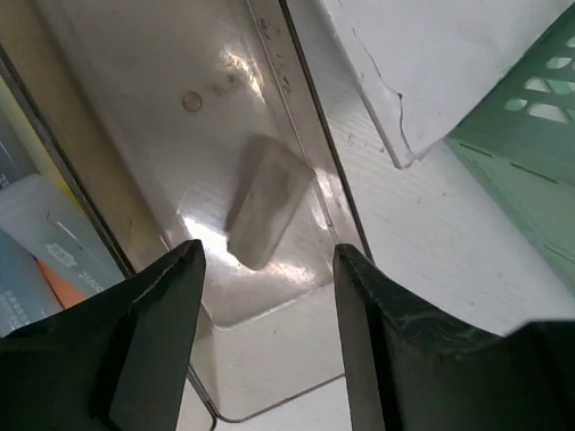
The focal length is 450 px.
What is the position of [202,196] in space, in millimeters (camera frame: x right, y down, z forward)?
(-39, -9, 204)

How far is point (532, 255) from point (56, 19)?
262 mm

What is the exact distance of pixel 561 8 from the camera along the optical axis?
17.9cm

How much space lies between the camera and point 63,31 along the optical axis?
0.168m

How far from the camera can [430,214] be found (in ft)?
0.759

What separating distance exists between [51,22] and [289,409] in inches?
9.01

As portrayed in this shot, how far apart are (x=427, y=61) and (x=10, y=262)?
6.63 inches

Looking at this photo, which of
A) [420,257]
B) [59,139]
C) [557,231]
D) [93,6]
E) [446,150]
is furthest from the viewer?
[420,257]

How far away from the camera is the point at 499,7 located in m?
0.161

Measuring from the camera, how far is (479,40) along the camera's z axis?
16.0 cm

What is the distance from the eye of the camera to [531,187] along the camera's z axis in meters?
0.171

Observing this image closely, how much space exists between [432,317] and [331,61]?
13.9cm

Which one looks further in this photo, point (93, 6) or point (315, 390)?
point (315, 390)

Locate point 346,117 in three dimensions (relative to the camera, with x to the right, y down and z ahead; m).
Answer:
(0.027, -0.045, 0.204)

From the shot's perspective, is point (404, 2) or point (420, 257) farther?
point (420, 257)

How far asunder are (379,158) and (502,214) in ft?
0.261

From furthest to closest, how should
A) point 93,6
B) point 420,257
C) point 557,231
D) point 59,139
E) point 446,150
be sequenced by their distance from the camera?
point 420,257 → point 446,150 → point 557,231 → point 93,6 → point 59,139

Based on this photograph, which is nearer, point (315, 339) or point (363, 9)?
point (363, 9)

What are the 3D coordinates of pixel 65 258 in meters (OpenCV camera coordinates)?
(-0.081, 0.016, 0.162)

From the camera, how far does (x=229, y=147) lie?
0.649 feet

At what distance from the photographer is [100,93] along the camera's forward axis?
0.588 ft

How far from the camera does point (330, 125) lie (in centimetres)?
20.4

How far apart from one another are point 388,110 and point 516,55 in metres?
0.064
